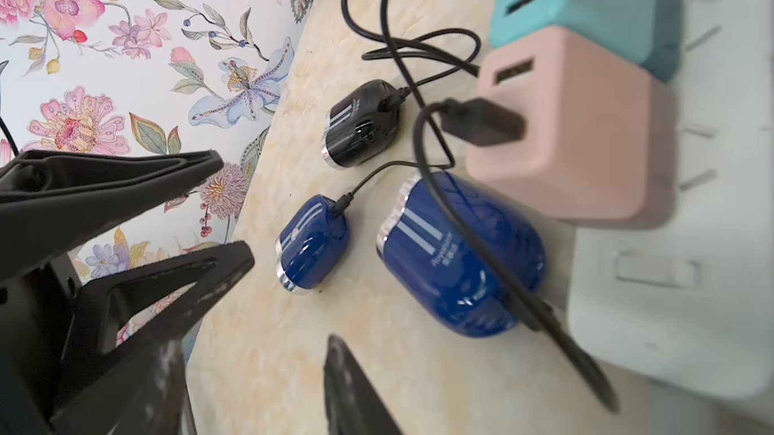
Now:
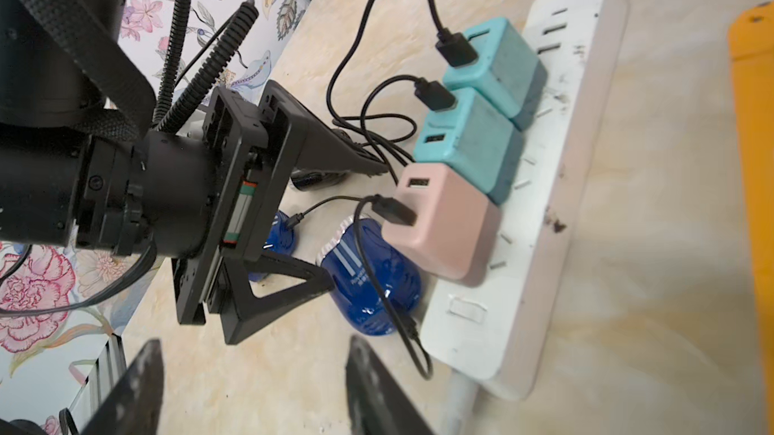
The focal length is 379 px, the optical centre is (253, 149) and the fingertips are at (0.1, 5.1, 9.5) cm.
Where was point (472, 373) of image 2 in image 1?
[704, 385]
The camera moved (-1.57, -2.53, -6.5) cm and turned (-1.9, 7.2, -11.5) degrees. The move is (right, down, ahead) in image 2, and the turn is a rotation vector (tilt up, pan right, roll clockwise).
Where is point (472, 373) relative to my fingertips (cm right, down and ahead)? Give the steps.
Same point in image 1: (704, 385)
Lens distortion: small
Corrected for the turn = (704, 385) rotated by (1.9, -7.2, 11.5) degrees = (551, 411)
Disparity in x = 551 - 472 = 79 px
Pixels from centre = 551 - 253 = 298 px
Depth = (focal length * move right - pixels from centre * move ahead) / disparity = (379 * (-1.57) - 298 * (-6.5)) / 79 = (-595.03 - (-1937)) / 79 = 1341.97 / 79 = 17.0 cm
Right of the camera ≈ 9.9 cm
Down from the camera ≈ 9.4 cm
From the fingertips = (right, down, depth) - fingertips = (9.9, 9.4, 17.0) - (0.1, 5.1, 9.5) = (9.8, 4.3, 7.5) cm
Would the fingertips close on that exact spot? no
